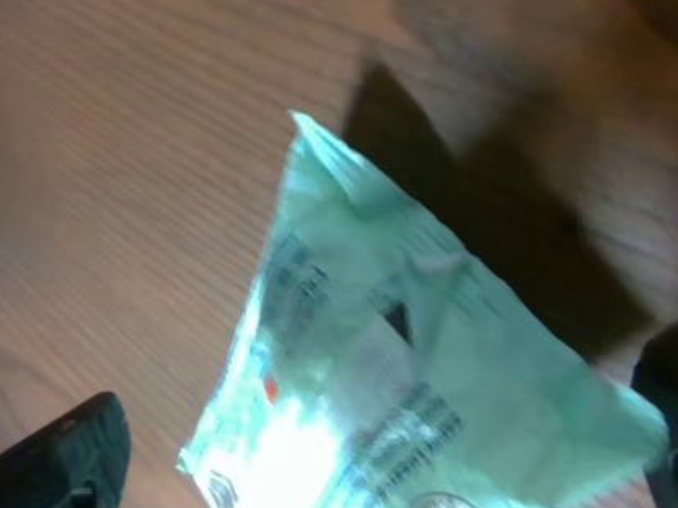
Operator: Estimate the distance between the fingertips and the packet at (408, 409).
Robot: ~0.6 inches
